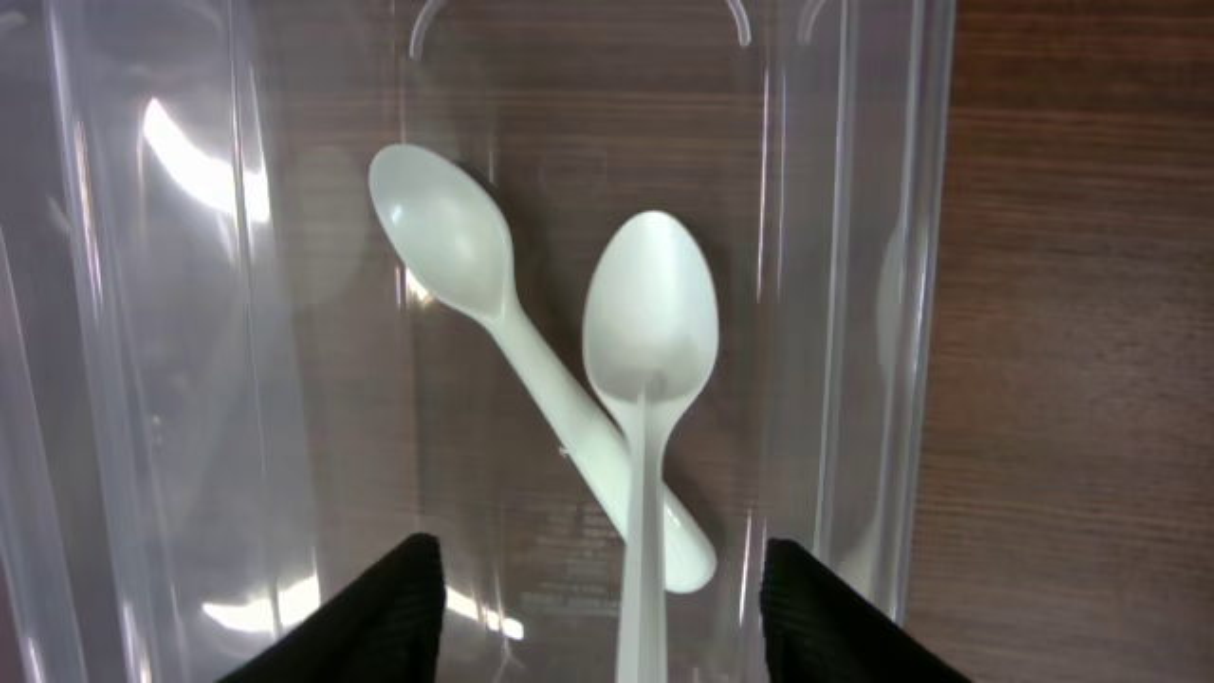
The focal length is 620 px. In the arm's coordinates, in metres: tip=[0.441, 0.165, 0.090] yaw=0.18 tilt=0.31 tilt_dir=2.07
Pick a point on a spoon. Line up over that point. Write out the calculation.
Spoon: at (441, 217)
Where the gripper would land: (630, 425)
Offset right in the picture: about -0.056 m
Offset up in the picture: about 0.058 m
Picture right, in the arm's axes = (cos(yaw), sin(yaw)) = (cos(0.18), sin(0.18)) = (0.984, 0.179)
Picture up, in the arm's axes = (-sin(yaw), cos(yaw)) = (-0.179, 0.984)
Move = offset right * picture right + offset up * picture up = -0.056 * (0.984, 0.179) + 0.058 * (-0.179, 0.984) = (-0.065, 0.047) m
New position = tip + move = (0.441, 0.165) + (-0.065, 0.047) = (0.376, 0.212) m
Length of the move = sqrt((-0.065)^2 + 0.047^2) = 0.080 m
Lined up to begin with (within 0.02 m)? 0.080 >= 0.02, so no
